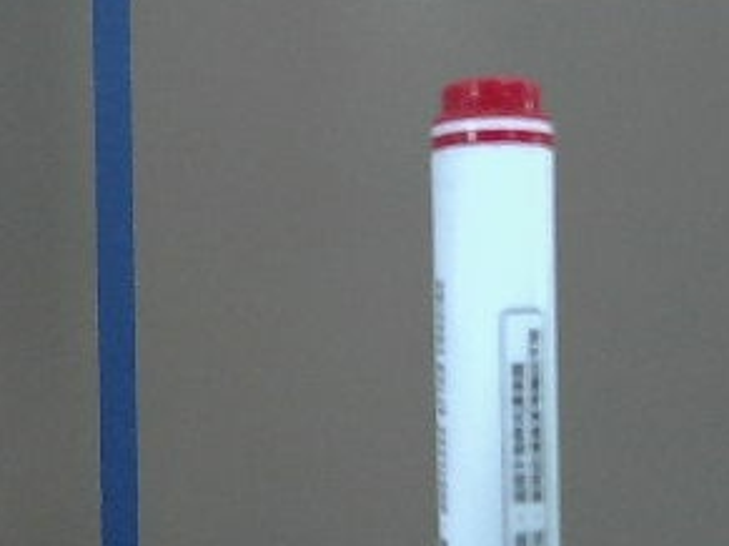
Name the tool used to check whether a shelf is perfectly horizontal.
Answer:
A spirit level
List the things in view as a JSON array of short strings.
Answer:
["white marker with a red end", "blue strip", "grey-brown surface"]
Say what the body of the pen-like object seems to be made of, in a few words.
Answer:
Smooth, hard plastic
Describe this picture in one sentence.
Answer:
A white marker-like pen with a red end and printed text stands out against a plain grey-brown surface, with a blue strip running down the left side.
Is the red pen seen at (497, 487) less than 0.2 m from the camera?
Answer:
Yes.
